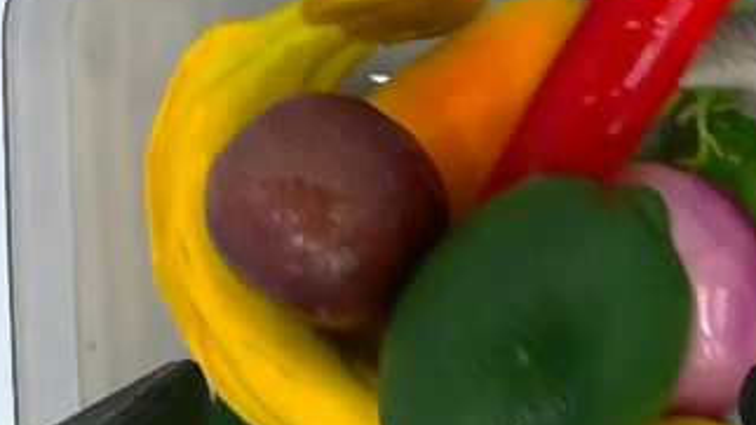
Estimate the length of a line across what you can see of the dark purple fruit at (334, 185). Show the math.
Real size ~ 5.2 cm
Endpoints: (265, 294), (381, 114)
Apparent size = sqrt((381 - 265)**2 + (294 - 114)**2) = 214 px
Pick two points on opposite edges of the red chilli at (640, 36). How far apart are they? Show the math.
Real size ~ 3.0 cm
Endpoints: (589, 2), (687, 67)
Apparent size = sqrt((687 - 589)**2 + (67 - 2)**2) = 118 px
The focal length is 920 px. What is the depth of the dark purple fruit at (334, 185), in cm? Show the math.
Distance from the camera = focal length * real size / apparent size = 920 * 5.2 / 214 = 22.4 cm
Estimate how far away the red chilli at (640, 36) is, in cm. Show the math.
Distance from the camera = focal length * real size / apparent size = 920 * 3.0 / 118 = 23.4 cm
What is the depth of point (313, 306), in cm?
22.3
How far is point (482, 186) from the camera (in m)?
0.26
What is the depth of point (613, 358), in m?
0.20
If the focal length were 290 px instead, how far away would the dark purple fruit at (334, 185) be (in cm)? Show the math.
Distance from the camera = focal length * real size / apparent size = 290 * 5.2 / 214 = 7.0 cm
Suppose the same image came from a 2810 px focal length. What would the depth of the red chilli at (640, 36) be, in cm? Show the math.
Distance from the camera = focal length * real size / apparent size = 2810 * 3.0 / 118 = 71.4 cm
